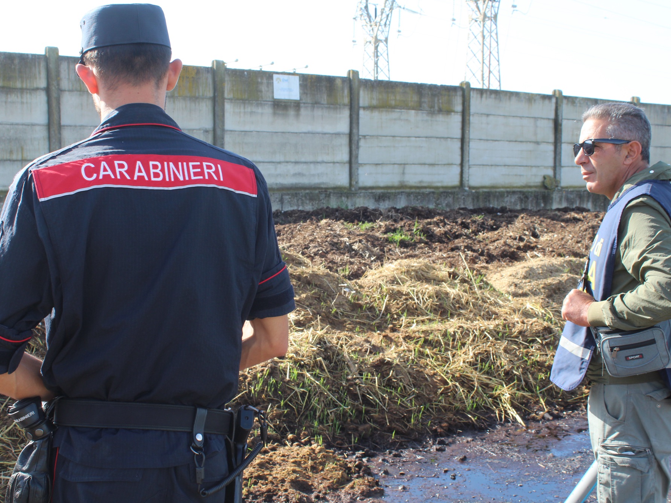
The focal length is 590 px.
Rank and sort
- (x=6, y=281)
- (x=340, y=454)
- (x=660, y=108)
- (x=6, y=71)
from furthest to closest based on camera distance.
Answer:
1. (x=660, y=108)
2. (x=6, y=71)
3. (x=340, y=454)
4. (x=6, y=281)

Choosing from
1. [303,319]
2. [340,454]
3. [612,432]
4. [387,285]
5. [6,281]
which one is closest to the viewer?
[6,281]

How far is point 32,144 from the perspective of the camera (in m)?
11.8

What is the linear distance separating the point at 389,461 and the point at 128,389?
8.73 feet

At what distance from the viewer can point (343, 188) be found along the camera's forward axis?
591 inches

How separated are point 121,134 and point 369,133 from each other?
1409 centimetres

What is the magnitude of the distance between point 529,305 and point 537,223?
4.53 metres

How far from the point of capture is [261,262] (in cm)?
165

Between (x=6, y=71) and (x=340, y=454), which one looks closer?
(x=340, y=454)

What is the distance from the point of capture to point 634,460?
2.26 m

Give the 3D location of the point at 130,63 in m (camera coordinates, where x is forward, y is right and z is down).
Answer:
(1.52, -0.53, -0.49)

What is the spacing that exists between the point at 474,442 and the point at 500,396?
72 cm

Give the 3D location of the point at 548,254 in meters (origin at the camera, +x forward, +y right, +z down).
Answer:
(8.40, 3.00, 0.04)

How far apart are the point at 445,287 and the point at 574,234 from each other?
4227mm

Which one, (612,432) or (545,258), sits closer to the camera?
(612,432)

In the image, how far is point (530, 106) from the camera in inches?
692

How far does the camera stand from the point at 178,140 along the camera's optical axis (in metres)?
1.58

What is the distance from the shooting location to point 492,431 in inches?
169

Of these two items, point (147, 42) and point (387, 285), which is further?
point (387, 285)

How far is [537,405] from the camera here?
15.4ft

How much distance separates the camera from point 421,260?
6.91 m

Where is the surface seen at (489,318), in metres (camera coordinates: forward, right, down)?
(5.86, 1.52, 0.66)

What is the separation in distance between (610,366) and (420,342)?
2998 mm
